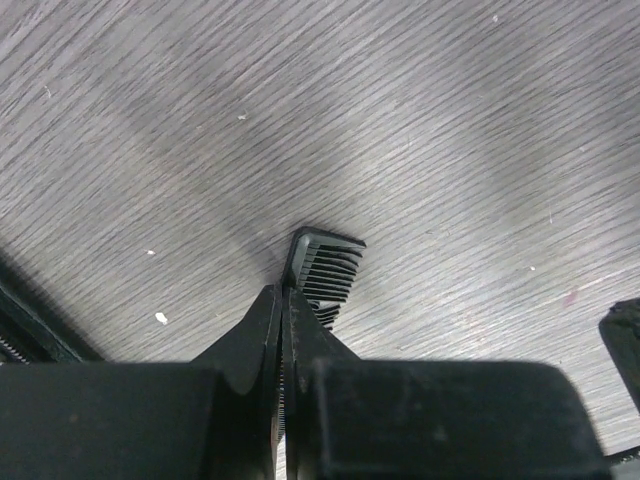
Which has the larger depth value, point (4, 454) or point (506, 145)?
point (506, 145)
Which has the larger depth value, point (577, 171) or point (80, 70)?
point (577, 171)
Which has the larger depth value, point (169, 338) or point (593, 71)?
point (169, 338)
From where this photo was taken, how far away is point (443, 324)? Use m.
0.167 metres
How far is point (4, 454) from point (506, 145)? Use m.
0.135 metres
